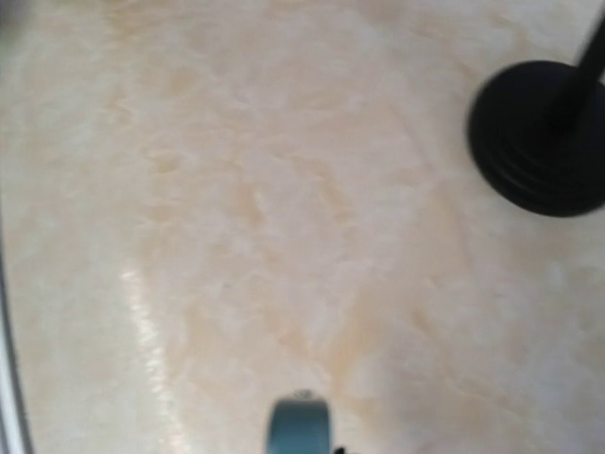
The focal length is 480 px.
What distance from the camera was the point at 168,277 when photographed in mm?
295

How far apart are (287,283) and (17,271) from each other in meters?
0.20

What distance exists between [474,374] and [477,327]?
0.03 m

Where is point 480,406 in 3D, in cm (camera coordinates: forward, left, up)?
(24.1, -9.8, -9.6)

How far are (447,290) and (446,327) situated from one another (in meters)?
0.02

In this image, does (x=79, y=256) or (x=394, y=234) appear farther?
(x=79, y=256)

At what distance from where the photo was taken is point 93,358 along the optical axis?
283 millimetres

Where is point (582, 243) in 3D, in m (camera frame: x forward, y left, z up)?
(0.264, -0.171, -0.010)

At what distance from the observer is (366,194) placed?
296mm

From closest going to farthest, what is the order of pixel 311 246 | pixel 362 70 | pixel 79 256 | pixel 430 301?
pixel 430 301 < pixel 311 246 < pixel 79 256 < pixel 362 70

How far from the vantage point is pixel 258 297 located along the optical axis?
282 mm

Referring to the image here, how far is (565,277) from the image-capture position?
0.26 metres

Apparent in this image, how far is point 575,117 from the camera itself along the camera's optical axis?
257mm

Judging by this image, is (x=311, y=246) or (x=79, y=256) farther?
(x=79, y=256)

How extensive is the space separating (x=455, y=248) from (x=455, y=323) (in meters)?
0.04

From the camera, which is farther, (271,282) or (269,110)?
(269,110)

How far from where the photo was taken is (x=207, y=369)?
27.0cm

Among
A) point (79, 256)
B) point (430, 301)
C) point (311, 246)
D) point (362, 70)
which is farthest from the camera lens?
point (362, 70)

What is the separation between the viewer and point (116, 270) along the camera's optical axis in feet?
0.99

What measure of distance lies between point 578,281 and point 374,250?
12.2cm

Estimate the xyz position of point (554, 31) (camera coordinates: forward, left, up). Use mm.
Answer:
(323, -193, 147)

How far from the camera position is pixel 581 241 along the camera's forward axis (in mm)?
264

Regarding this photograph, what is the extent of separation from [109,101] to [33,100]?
0.264 ft
